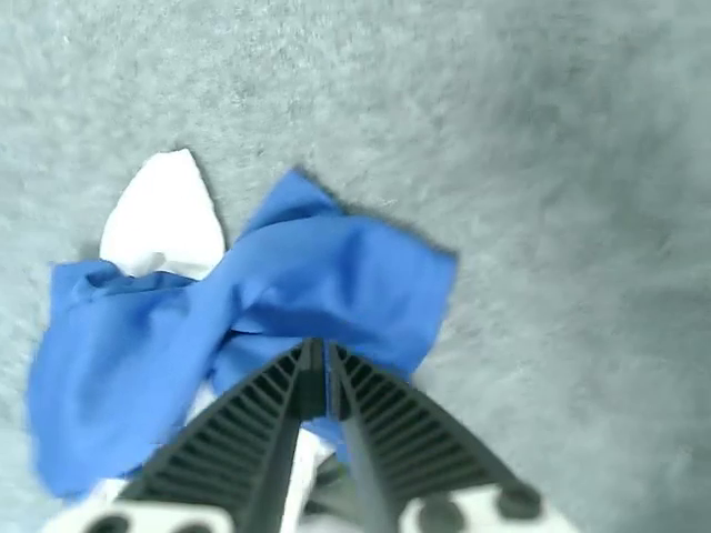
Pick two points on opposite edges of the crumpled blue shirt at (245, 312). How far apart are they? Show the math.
Actual size ≈ 21.6 cm
Opposite edges: (28, 389), (433, 246)
Size in the image = sqrt((433 - 28)^2 + (389 - 246)^2) = 430 px
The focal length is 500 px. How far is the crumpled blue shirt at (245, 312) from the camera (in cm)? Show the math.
Distance from the camera = focal length * actual size / size in the image = 500 * 21.6 / 430 = 25.1 cm
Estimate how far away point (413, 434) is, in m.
0.09
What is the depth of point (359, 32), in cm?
28.0
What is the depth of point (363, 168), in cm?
28.0
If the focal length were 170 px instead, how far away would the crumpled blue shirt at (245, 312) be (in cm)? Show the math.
Distance from the camera = focal length * actual size / size in the image = 170 * 21.6 / 430 = 8.5 cm
